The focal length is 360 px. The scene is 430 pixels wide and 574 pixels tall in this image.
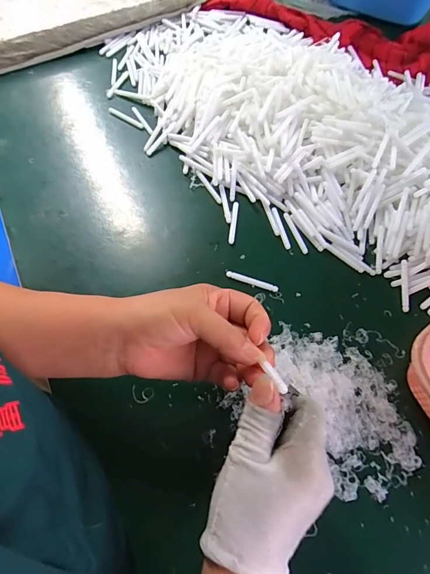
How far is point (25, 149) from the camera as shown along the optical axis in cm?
47.5

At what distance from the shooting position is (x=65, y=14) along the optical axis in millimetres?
551

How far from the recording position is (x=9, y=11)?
0.54m

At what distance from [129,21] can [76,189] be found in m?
0.33

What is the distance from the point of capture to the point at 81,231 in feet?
1.39

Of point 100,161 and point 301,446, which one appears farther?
point 100,161

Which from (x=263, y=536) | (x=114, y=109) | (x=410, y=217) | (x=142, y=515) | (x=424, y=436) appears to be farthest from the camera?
(x=114, y=109)

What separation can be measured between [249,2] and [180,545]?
0.77m

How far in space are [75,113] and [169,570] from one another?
537 mm

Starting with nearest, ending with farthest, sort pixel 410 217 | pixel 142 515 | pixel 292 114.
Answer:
pixel 142 515 < pixel 410 217 < pixel 292 114

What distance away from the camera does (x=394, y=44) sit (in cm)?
59.3

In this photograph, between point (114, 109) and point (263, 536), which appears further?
point (114, 109)

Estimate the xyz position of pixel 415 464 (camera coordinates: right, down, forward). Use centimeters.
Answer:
(18.0, 15.9, 32.5)

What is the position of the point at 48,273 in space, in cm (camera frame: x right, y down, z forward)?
(-18.3, -1.5, 39.9)

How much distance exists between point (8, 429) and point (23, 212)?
0.31 meters

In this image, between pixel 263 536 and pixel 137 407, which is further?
pixel 137 407

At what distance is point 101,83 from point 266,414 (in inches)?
20.68

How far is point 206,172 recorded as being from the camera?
0.46 m

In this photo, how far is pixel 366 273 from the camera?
1.358 ft

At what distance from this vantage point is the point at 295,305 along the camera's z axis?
1.301 feet

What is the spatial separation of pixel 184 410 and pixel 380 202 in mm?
330

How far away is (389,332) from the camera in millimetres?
388

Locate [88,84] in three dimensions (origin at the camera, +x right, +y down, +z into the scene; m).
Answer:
(-0.186, -0.298, 0.534)
